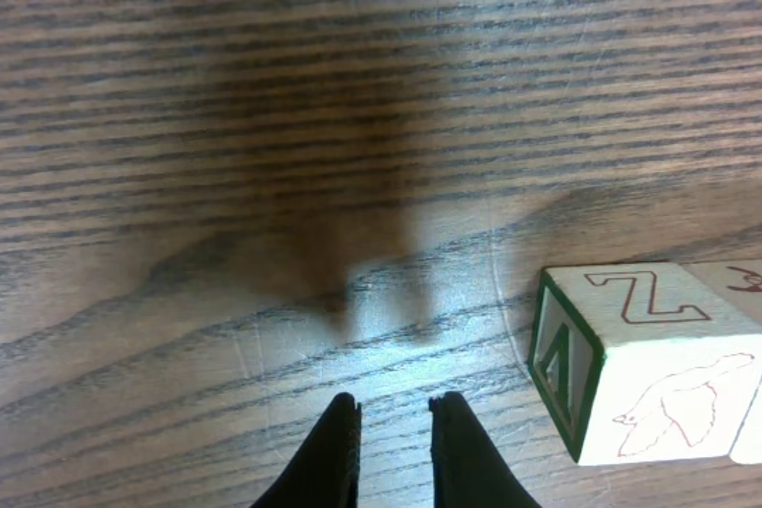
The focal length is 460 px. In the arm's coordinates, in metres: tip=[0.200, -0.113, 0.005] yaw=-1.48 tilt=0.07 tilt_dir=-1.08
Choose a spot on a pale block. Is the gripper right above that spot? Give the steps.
Pale block: at (651, 354)
Where the gripper would land: (382, 362)
Error right in the image ~ 0.045 m
Error up in the image ~ 0.023 m
Image right, in the arm's axes = (cos(yaw), sin(yaw)) = (cos(-1.48), sin(-1.48)) = (0.091, -0.996)
Image up, in the arm's axes = (-sin(yaw), cos(yaw)) = (0.996, 0.091)
Move = error right * image right + error up * image up = 0.045 * (0.091, -0.996) + 0.023 * (0.996, 0.091) = (0.027, -0.043) m
New position = tip + move = (0.200, -0.113) + (0.027, -0.043) = (0.227, -0.156) m
Length of the move = sqrt(0.027**2 + (-0.043)**2) = 0.051 m
Lined up (within 0.02 m)? 0.051 >= 0.02, so no
